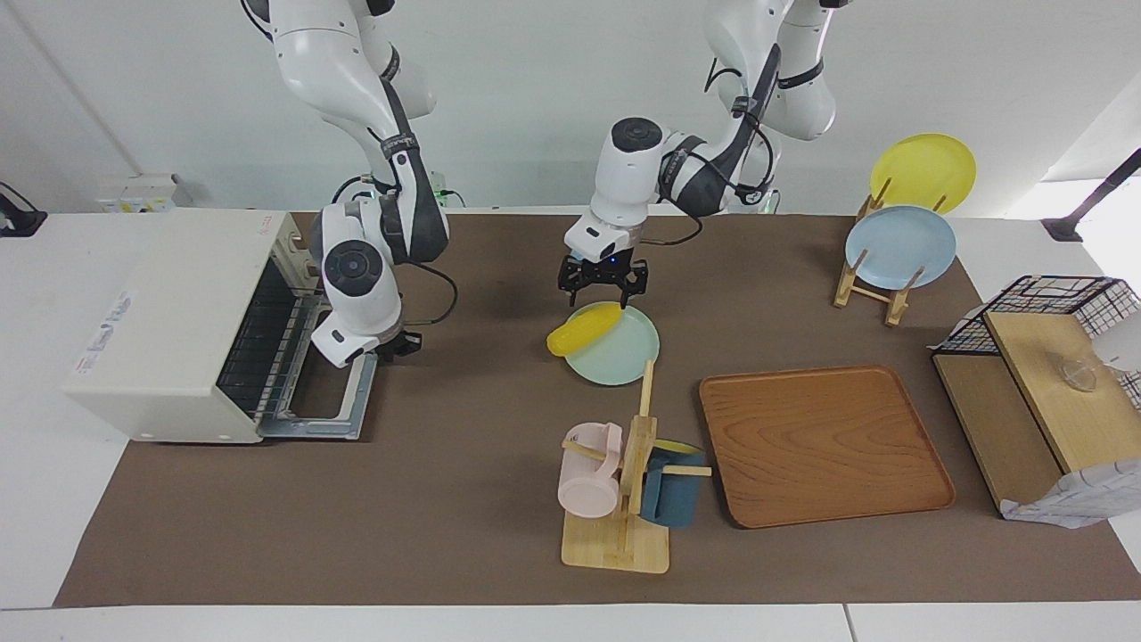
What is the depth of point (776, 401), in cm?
96.9
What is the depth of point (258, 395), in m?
0.93
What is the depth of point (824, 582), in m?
0.80
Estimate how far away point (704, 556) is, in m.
0.83
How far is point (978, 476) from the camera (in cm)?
90.6
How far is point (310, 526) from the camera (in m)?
0.84
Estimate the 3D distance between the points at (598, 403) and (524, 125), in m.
1.13
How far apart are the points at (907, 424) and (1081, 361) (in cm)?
26.1
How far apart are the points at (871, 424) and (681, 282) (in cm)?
43.3
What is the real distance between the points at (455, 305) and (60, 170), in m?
1.70
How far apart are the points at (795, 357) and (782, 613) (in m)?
0.45
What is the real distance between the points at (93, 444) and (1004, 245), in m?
1.82
